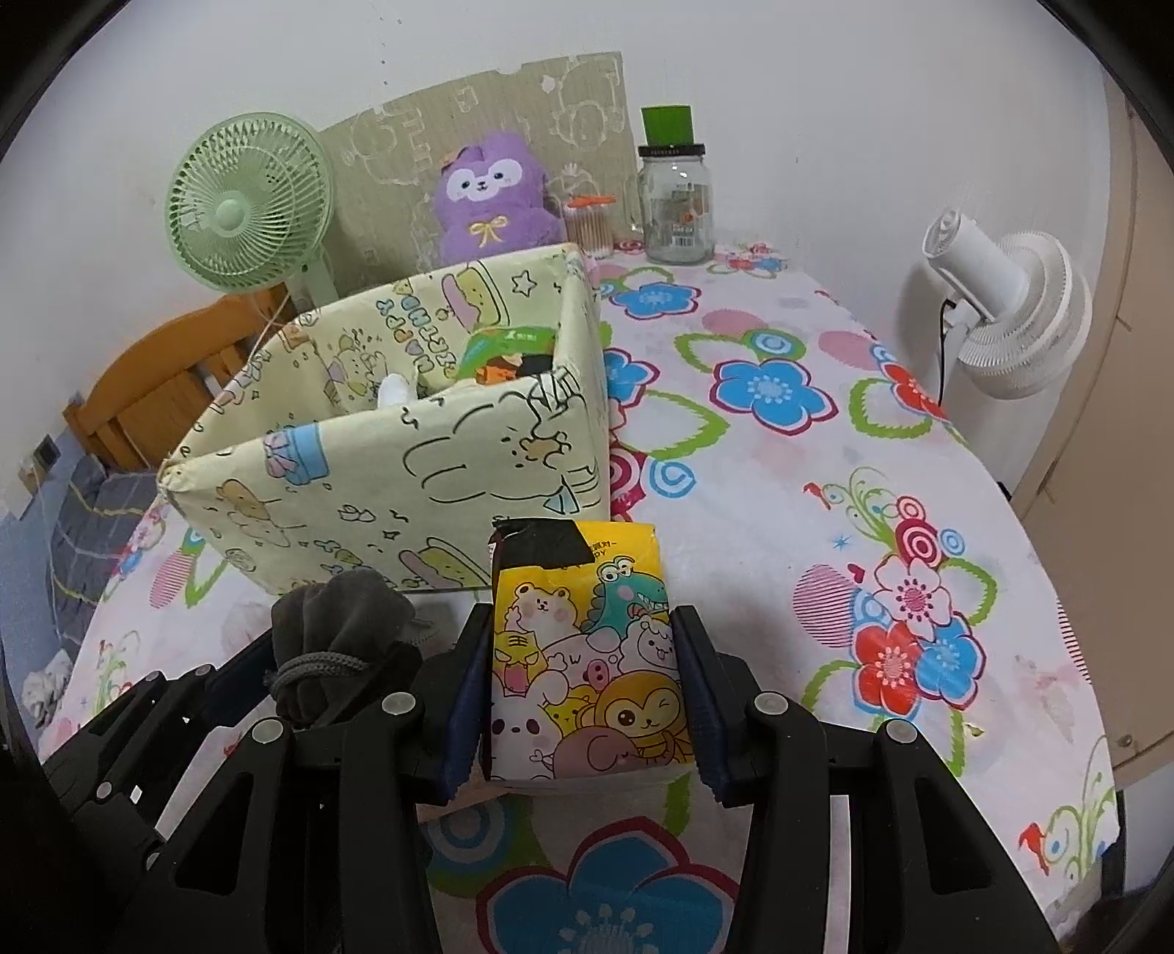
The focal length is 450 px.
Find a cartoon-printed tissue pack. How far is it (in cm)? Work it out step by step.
Pixel: (585, 680)
Endpoints: (492, 654), (675, 654)
Size in pixels = 675 − 492 = 183 px
Real size ≈ 4.3 cm
Distance = focal length × real size / size in pixels = 450 × 4.3 / 183 = 10.6 cm
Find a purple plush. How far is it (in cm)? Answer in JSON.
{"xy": [491, 210], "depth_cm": 41.1}
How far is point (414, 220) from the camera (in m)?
0.510
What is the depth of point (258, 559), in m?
0.174
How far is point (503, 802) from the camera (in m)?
0.130
